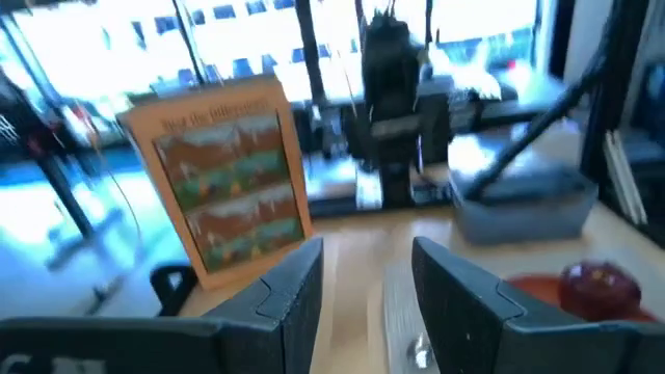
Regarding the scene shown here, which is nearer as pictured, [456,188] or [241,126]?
[241,126]

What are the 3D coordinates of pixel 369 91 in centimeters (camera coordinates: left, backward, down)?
(-3.8, -37.6, -11.0)

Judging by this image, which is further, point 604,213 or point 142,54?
point 142,54

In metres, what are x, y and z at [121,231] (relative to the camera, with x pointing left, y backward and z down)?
(1.718, -2.670, 0.327)

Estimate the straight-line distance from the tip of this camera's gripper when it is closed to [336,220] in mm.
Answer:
568

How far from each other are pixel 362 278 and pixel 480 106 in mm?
298

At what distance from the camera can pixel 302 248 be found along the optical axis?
0.095m

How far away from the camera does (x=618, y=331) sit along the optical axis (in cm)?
3.7

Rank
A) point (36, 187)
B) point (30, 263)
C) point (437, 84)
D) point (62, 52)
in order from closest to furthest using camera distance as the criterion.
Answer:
point (437, 84), point (30, 263), point (62, 52), point (36, 187)

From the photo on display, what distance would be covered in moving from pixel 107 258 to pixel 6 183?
2.206 metres

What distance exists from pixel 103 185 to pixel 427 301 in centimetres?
427.0

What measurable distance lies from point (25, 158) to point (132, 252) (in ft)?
2.762

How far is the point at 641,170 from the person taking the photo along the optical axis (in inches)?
24.81

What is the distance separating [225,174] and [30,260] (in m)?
2.951

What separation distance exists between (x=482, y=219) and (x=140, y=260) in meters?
2.365

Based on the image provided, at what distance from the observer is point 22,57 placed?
263.0cm

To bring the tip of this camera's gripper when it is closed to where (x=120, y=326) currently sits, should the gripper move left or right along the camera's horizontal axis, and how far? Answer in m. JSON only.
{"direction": "left", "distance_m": 0.033}

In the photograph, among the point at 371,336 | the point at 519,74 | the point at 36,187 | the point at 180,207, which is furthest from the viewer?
the point at 36,187

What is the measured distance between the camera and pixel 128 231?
8.701 feet

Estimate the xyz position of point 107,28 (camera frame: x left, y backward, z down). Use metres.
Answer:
(1.885, -2.748, -1.337)

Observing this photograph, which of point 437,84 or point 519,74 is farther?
point 519,74

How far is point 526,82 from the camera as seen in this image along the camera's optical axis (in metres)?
1.170

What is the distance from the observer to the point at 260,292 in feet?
0.224

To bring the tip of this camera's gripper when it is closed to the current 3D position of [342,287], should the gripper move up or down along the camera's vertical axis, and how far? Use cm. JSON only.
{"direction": "down", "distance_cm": 12.7}

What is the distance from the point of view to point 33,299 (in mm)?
2036

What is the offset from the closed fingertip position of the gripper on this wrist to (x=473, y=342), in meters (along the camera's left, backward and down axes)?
(-0.018, 0.042, 0.012)

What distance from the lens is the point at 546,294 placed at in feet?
1.357
